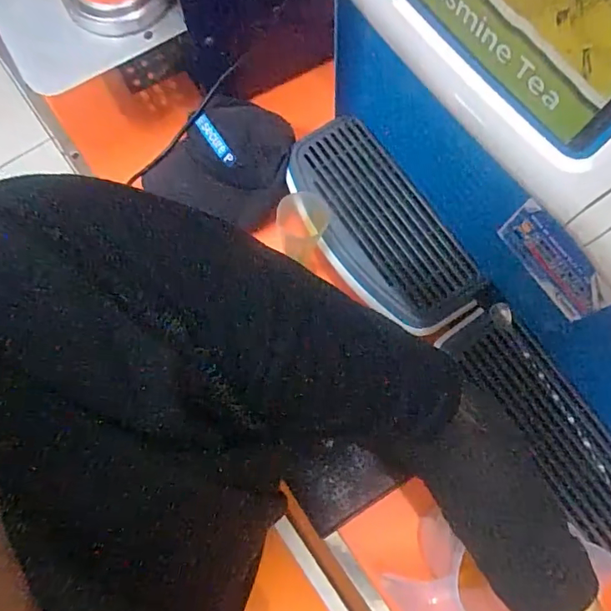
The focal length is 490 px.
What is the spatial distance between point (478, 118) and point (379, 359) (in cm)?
30.5

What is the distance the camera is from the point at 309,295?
459 millimetres

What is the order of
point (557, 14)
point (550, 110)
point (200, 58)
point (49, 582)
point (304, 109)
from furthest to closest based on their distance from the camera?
point (304, 109), point (200, 58), point (49, 582), point (550, 110), point (557, 14)

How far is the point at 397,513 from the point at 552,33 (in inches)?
19.04

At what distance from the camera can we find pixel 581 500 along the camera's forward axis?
1.502 ft

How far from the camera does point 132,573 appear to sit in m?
0.32

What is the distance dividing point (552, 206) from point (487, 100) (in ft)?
0.19

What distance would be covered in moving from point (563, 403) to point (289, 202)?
0.33m

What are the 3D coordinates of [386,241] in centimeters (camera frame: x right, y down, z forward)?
(8.8, -6.9, 52.3)

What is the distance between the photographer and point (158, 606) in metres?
0.32

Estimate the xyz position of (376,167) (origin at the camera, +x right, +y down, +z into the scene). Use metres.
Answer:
(0.078, -0.152, 0.534)

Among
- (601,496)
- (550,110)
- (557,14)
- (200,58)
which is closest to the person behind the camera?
(557,14)

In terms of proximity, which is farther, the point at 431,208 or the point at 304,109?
the point at 304,109

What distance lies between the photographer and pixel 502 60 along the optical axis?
0.627ft

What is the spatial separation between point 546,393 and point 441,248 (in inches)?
7.00

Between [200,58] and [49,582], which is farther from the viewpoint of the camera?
[200,58]

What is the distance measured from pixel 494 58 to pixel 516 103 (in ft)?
0.07

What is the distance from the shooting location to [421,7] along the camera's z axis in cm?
20.9

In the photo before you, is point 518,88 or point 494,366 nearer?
point 518,88

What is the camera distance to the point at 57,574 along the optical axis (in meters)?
0.30

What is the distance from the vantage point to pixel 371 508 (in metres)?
0.53

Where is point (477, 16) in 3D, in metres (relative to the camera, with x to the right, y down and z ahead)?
(0.067, -0.112, 0.188)

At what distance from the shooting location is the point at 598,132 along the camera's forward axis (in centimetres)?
17.7
